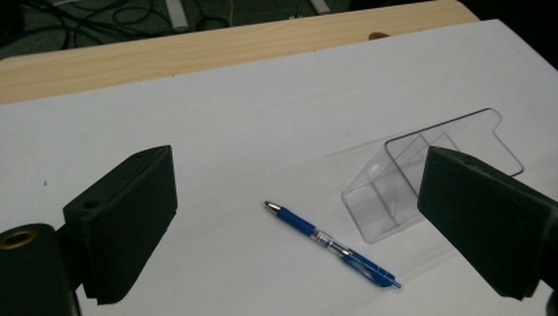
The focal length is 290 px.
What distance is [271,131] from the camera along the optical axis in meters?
0.336

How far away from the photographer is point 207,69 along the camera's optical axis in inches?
15.47

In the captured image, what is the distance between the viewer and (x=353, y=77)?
39.8 cm

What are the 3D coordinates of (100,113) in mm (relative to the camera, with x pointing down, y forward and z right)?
(-49, 314, -197)

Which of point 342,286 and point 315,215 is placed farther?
point 315,215

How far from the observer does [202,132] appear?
32.1cm

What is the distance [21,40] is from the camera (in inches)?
45.03

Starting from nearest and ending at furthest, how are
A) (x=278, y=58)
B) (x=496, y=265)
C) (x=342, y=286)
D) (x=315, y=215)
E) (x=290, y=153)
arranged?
1. (x=496, y=265)
2. (x=342, y=286)
3. (x=315, y=215)
4. (x=290, y=153)
5. (x=278, y=58)

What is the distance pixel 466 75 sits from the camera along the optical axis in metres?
0.436

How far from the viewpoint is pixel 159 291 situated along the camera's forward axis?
9.44 inches

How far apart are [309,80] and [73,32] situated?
1.303m

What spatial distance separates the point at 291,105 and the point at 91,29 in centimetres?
129.0

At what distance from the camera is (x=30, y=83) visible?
340mm

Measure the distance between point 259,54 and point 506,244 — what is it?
0.401 m

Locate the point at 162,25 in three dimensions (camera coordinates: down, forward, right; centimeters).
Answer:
(-60.4, 129.3, -53.2)

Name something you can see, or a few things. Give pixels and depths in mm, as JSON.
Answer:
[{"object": "pen", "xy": [332, 242], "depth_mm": 273}]

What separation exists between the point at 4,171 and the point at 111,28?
122.8 cm

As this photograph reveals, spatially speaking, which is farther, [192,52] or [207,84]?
[192,52]
